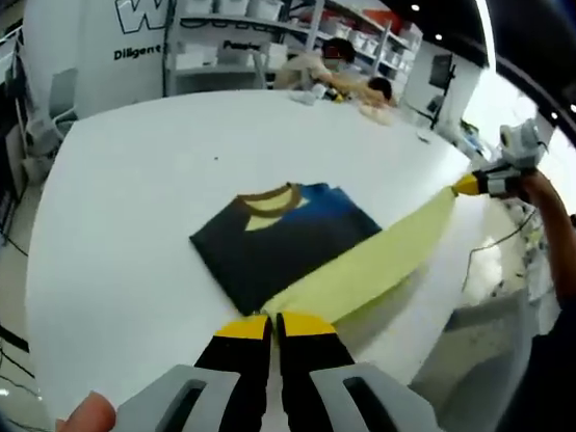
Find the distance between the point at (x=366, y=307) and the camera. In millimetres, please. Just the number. 310
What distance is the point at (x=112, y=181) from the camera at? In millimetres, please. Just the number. 371
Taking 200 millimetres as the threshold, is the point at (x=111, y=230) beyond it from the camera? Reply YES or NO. YES.
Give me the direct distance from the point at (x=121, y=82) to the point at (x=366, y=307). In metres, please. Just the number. 2.709
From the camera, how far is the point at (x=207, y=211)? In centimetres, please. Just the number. 37.8
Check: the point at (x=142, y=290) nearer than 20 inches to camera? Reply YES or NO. YES.
